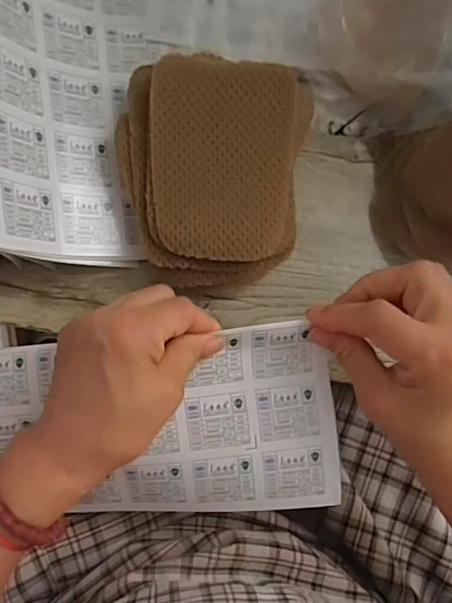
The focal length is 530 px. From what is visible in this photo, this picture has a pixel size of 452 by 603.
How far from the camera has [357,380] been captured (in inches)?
12.07

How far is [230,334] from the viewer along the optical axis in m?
0.322

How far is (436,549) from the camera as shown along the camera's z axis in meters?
0.403

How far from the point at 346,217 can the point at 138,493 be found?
0.824ft

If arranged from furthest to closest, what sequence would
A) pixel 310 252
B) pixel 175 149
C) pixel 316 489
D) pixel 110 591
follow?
1. pixel 310 252
2. pixel 175 149
3. pixel 316 489
4. pixel 110 591

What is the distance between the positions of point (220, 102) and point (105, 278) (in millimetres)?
141

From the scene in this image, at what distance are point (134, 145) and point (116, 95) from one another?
5.5cm

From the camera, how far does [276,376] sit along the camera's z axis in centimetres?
33.5

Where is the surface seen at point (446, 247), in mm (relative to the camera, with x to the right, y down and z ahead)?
(150, -32, 388)

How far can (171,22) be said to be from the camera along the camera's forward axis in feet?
1.350

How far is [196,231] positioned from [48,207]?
3.90 inches

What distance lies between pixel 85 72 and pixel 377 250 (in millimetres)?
243

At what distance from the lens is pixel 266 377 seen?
33.4cm

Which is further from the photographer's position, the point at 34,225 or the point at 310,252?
the point at 310,252

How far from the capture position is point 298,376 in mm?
338

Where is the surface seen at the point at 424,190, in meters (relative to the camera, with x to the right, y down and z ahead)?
(0.136, -0.072, 0.398)

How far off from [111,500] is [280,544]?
0.387 ft

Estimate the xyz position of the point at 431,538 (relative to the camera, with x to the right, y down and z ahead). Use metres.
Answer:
(0.163, 0.190, 0.405)

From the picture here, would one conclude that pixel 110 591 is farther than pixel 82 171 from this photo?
No

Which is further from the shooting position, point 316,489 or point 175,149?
point 175,149

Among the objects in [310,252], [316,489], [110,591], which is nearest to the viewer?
[110,591]

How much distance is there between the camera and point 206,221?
36.7 cm

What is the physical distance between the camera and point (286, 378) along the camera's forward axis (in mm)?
336
